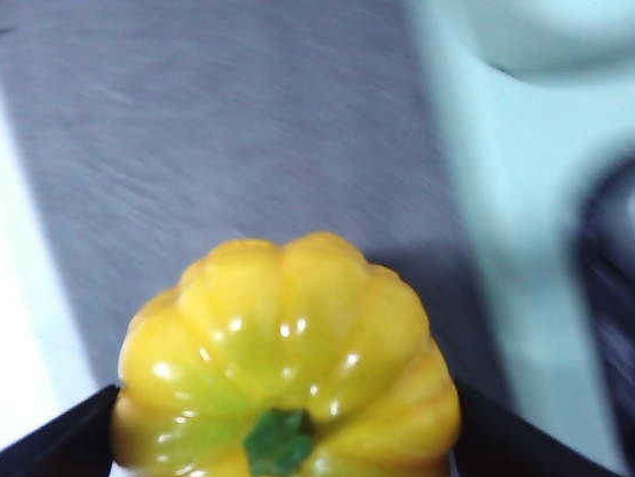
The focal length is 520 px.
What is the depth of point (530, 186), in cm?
14.5
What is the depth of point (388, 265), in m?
0.203
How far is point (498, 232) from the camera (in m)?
0.148
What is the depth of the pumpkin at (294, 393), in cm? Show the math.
Physical size ≈ 6.5 cm
Edges: (120, 393), (456, 393)
Apparent size = 456 − 120 = 336 px
Distance = focal length × physical size ÷ apparent size = 520 × 6.5 ÷ 336 = 10.1 cm
